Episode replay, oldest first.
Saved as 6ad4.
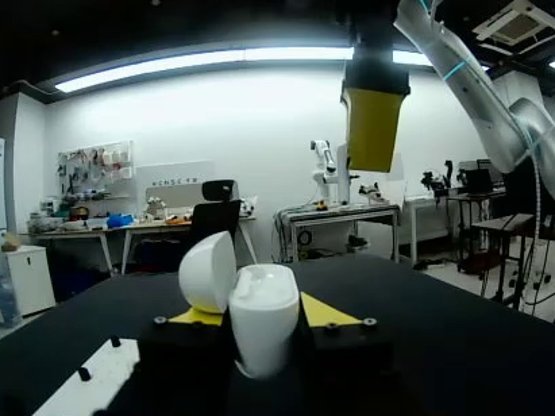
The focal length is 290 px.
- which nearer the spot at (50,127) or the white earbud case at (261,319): The white earbud case at (261,319).
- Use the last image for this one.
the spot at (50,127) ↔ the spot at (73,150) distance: 0.7 m.
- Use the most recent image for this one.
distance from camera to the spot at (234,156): 3.1 m.
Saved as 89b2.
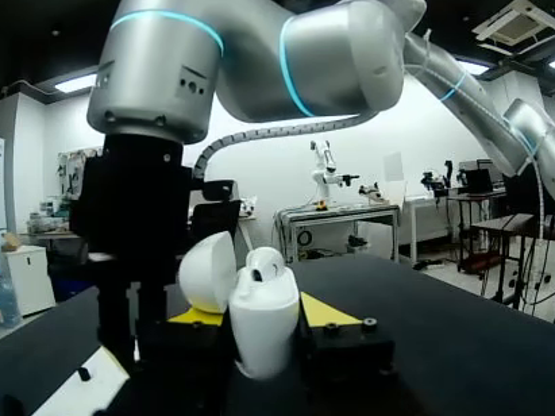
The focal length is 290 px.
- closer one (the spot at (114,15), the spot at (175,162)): The spot at (175,162).
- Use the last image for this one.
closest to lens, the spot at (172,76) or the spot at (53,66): The spot at (172,76).
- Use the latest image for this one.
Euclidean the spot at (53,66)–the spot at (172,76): 3.9 m.
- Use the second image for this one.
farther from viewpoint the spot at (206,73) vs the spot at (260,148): The spot at (260,148).
